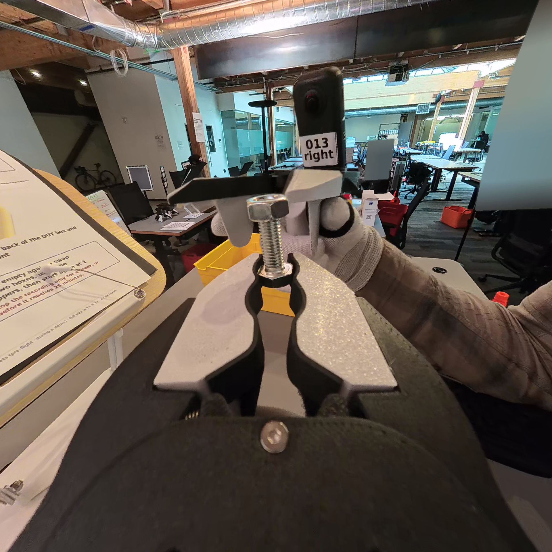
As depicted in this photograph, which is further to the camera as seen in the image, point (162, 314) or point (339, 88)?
point (162, 314)

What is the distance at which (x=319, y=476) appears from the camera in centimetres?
4.3

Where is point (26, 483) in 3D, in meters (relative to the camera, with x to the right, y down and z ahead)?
(-0.283, 0.236, 0.263)

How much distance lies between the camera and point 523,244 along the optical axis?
2057 millimetres

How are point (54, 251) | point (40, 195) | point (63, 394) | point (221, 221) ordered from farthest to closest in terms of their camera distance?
point (63, 394) → point (40, 195) → point (54, 251) → point (221, 221)

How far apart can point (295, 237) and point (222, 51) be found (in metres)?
4.838

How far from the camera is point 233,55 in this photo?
3.525m

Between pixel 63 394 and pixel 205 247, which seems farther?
pixel 205 247

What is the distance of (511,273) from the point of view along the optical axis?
2663mm

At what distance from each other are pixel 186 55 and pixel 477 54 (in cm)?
592.9

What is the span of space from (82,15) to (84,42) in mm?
2010

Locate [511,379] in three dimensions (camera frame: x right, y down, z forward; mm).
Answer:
(272, 120, 268)

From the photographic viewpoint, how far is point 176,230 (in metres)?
2.293

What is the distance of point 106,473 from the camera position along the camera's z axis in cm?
4.4

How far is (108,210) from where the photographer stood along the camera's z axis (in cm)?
147.1

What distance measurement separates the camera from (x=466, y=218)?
3.881 meters

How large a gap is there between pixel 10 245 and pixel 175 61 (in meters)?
4.818

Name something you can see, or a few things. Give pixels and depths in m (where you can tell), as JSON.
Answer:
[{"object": "instruction sheet", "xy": [59, 268], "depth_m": 0.255}, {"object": "bolt", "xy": [270, 236], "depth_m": 0.097}, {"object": "yellow bin", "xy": [218, 262]}]
